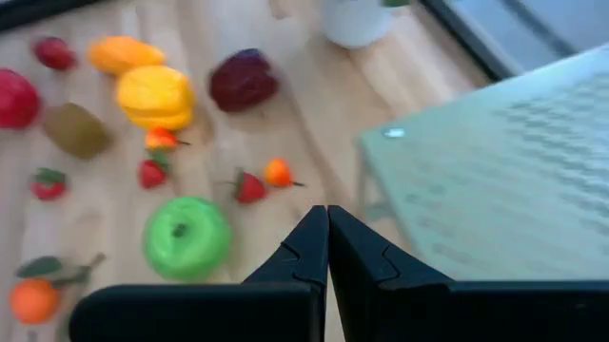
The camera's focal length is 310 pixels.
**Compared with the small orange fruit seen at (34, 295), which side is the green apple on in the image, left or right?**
right

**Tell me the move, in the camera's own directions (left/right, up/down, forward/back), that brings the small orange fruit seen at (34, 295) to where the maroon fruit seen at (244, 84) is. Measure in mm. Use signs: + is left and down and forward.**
(-182, -215, 69)

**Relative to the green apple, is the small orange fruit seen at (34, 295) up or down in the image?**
down

